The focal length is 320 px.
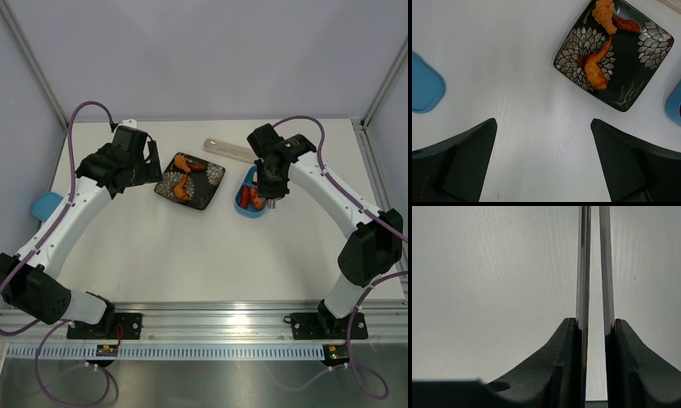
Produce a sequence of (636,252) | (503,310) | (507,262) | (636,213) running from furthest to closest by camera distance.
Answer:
(503,310) → (507,262) → (636,252) → (636,213)

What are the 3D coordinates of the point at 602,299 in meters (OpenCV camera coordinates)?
(0.057, -0.007, 0.322)

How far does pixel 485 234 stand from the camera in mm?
300

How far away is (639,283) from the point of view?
30.5cm

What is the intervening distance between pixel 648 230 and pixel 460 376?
0.900ft

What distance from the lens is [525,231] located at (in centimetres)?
29.3

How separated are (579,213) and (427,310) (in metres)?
0.191

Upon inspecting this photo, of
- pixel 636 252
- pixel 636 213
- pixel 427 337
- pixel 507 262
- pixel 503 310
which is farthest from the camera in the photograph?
pixel 427 337

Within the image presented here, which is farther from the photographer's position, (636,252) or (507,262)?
(507,262)

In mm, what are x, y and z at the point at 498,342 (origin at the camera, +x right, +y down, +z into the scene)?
(-51, 39, 368)

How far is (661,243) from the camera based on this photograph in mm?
279

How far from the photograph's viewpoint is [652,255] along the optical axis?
0.943 feet

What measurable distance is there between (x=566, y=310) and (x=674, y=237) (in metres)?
0.131

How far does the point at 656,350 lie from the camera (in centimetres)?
34.8

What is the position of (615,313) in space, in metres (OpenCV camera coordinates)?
(0.071, 0.007, 0.328)

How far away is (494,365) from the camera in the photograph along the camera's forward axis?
0.388 meters

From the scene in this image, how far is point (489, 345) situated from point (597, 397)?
0.476ft

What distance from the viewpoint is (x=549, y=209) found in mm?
278

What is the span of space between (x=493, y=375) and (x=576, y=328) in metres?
0.285

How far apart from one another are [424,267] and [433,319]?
61 mm

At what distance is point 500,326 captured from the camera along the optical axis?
14.00 inches

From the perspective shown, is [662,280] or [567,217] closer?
[567,217]

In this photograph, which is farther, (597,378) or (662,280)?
(597,378)
